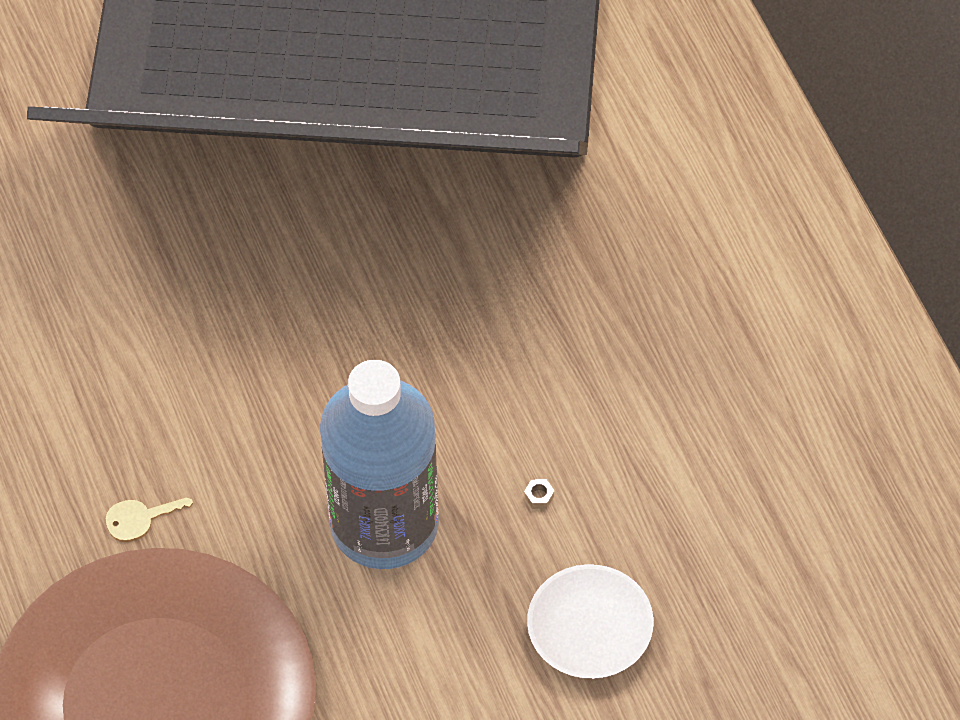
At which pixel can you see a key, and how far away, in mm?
(137,518), 2140 mm

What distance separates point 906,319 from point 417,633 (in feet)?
1.25

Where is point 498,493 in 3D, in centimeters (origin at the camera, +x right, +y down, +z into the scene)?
(1.2, 8.3, 215.0)

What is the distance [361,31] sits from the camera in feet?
7.59

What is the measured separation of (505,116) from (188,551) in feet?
1.24

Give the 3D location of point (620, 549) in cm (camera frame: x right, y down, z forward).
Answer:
(8.7, 11.7, 212.9)

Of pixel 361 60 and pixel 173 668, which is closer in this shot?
pixel 173 668

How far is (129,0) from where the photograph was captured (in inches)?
91.71

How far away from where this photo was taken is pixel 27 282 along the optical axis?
2.23 meters

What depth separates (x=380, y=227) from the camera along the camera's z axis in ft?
7.38

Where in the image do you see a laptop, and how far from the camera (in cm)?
(348,72), 229.6 cm

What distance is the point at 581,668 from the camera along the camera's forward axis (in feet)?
6.83

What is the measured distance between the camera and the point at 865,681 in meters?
2.08

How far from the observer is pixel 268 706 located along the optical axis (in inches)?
81.40

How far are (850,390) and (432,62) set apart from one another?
1.190 feet

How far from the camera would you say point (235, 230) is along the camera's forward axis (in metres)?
2.25

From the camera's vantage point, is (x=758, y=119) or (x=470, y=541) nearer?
(x=470, y=541)

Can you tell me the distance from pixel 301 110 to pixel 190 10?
0.367 feet

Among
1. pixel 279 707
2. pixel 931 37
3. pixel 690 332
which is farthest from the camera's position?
pixel 931 37
